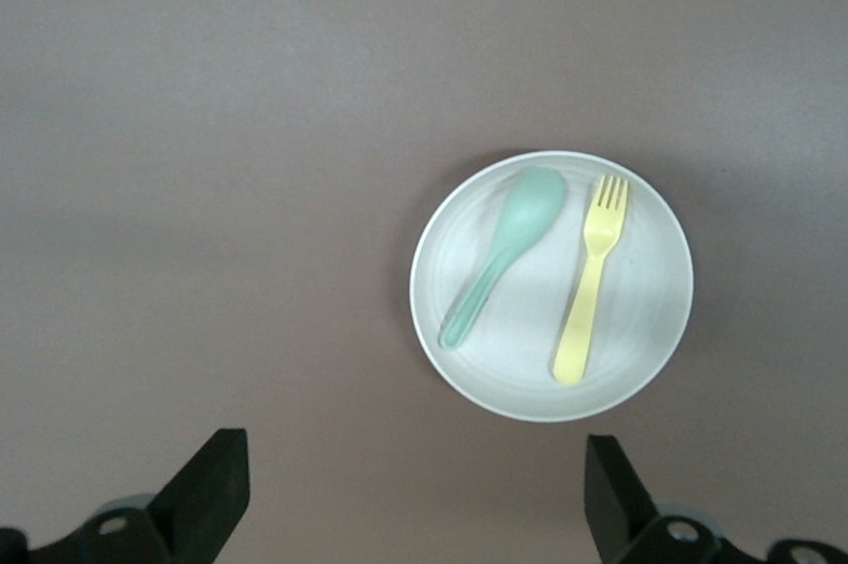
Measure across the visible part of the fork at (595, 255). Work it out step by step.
Physical size ≈ 16.0 cm
Endpoints: (563, 384), (615, 177)
Size in pixels = √((615 - 563)² + (384 - 177)²) = 213 px
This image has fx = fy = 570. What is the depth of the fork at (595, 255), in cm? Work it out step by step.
Distance from the camera = focal length · physical size / size in pixels = 570 · 16.0 / 213 = 42.8 cm
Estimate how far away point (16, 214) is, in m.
0.422
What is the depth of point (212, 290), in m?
0.433
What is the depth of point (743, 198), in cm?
41.1
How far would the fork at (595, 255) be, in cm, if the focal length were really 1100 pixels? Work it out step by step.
Distance from the camera = focal length · physical size / size in pixels = 1100 · 16.0 / 213 = 82.6 cm
